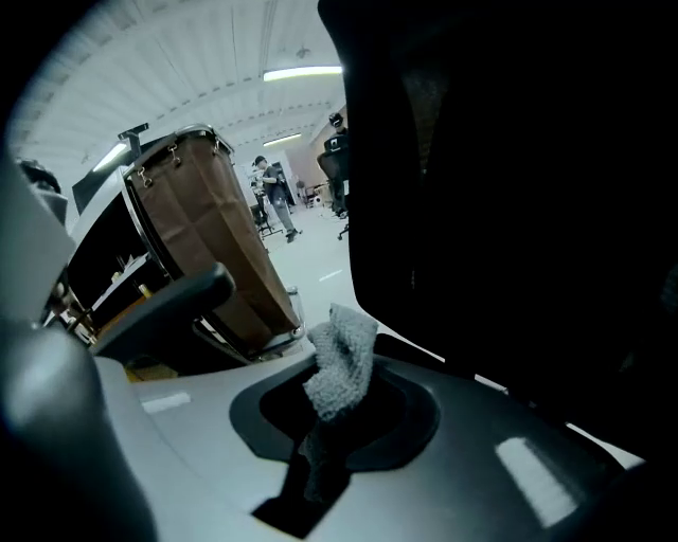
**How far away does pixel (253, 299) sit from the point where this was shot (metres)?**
0.60 metres.

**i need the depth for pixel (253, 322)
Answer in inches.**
25 inches.

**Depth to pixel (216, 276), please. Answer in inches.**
4 inches.

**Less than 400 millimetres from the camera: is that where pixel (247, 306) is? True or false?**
False.

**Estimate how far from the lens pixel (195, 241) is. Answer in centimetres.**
43 centimetres.

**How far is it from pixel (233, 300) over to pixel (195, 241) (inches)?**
10 inches.

